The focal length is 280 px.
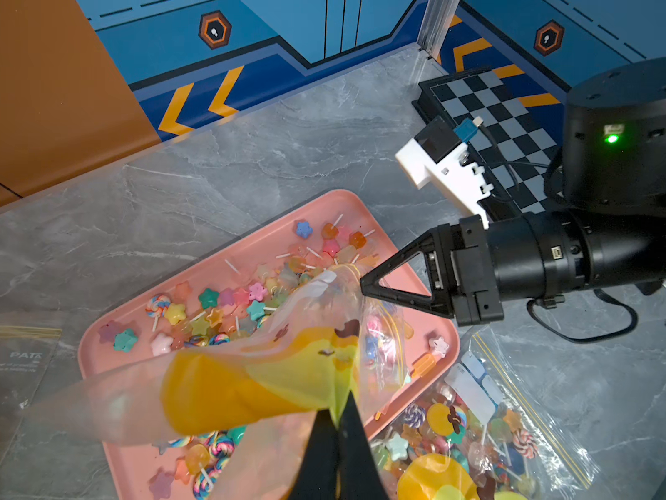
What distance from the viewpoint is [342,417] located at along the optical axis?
0.257 ft

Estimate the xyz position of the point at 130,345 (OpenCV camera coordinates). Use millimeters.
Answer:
(-225, 99, 320)

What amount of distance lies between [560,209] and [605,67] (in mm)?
405

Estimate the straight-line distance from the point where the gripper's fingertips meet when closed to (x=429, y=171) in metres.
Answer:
0.180

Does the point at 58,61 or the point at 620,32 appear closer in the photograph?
the point at 58,61

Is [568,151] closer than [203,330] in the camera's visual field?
Yes

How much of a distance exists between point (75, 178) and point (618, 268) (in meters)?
0.609

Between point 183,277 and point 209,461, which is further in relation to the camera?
point 183,277

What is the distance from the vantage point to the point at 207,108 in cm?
46.9

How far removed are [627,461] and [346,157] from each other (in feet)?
1.654

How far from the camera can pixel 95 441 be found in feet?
0.957

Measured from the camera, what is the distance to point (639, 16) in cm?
35.7

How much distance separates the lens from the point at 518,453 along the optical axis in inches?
12.08

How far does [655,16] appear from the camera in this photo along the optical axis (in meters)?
0.345

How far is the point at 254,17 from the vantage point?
0.404 m

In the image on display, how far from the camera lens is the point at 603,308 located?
38.4 centimetres

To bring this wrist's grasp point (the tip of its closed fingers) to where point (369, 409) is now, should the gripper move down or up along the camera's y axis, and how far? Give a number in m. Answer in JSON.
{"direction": "down", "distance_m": 0.116}

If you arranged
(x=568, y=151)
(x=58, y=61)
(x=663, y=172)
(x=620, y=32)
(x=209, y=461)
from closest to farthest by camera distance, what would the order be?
(x=663, y=172), (x=568, y=151), (x=209, y=461), (x=58, y=61), (x=620, y=32)

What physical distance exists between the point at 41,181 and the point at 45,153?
0.160ft

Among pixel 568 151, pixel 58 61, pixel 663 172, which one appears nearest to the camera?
pixel 663 172

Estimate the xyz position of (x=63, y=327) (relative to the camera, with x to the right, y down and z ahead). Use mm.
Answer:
(-312, 84, 332)

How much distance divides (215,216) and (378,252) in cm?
23.4

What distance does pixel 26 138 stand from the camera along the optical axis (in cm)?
36.3

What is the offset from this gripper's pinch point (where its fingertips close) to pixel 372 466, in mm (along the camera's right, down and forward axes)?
(7, -3, -32)

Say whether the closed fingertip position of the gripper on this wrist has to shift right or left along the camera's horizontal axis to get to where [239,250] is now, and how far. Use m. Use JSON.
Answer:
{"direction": "left", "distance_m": 0.127}

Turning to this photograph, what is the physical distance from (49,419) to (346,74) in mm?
620

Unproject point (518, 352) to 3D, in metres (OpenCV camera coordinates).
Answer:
(0.237, 0.122, 0.353)
